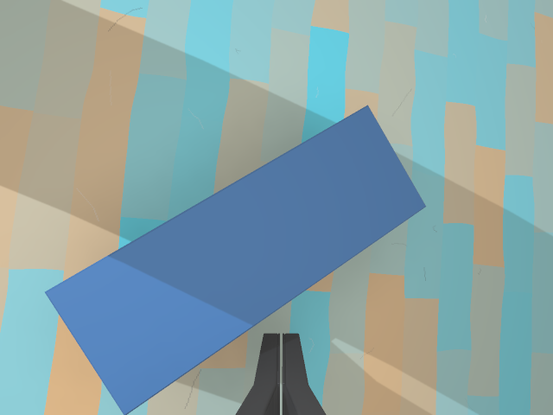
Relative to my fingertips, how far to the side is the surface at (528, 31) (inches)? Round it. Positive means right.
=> 5
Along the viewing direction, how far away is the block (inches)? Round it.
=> 5
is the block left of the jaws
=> yes
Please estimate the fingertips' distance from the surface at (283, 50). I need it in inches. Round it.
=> 5
